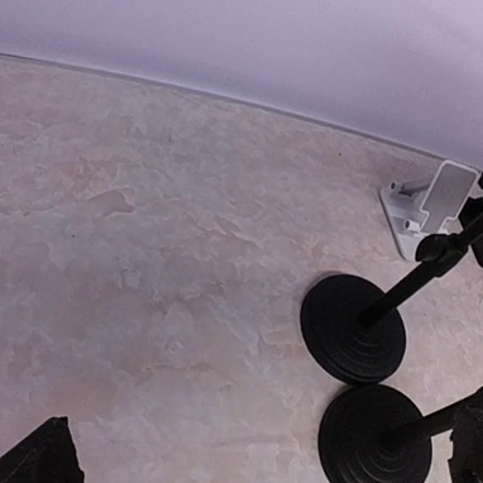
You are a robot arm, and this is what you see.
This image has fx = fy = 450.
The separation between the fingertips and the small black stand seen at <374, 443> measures 28.1 centimeters.
